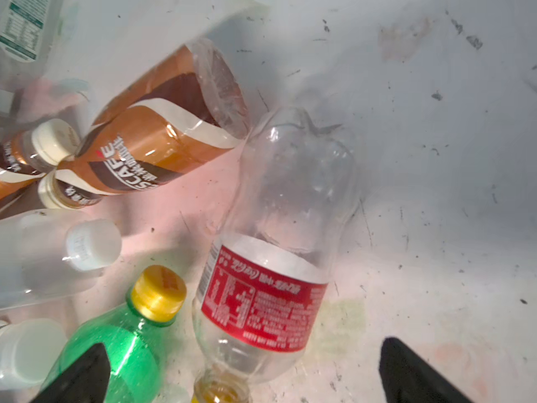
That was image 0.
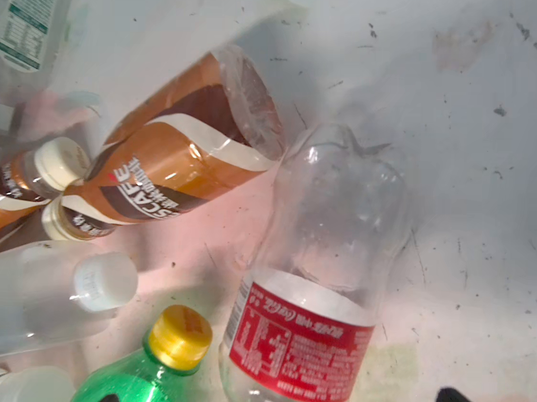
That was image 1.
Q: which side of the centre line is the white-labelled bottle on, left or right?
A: left
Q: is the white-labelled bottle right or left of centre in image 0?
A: left
